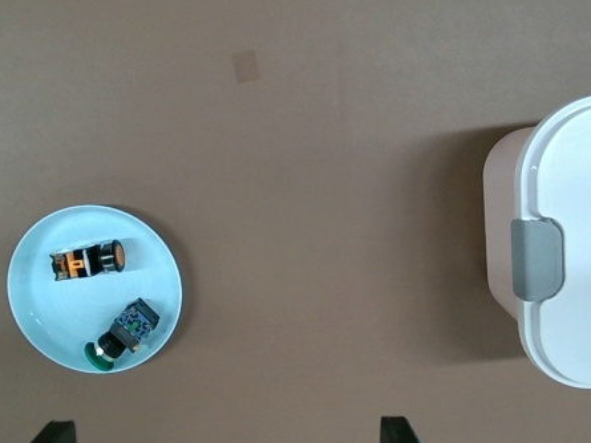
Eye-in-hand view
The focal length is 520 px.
### Determine whether the spot at pixel (529, 256) is positioned farther from the camera than the spot at pixel (85, 334).
no

### Please compute the straight-line distance between the spot at pixel (360, 283) and the spot at pixel (383, 288).
2.6 centimetres

### Looking at this photo, what's the depth of the spot at pixel (185, 53)?
51.6 centimetres

